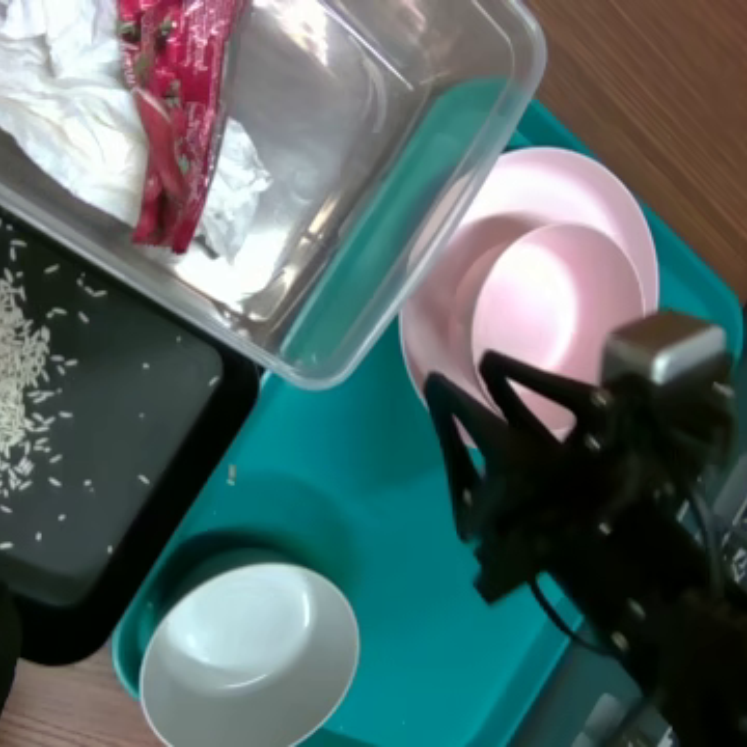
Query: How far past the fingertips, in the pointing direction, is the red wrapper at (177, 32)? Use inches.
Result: 10 inches
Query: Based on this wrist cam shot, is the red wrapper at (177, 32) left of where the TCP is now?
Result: yes
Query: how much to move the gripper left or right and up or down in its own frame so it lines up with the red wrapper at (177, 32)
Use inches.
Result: left by 3 inches; up by 3 inches
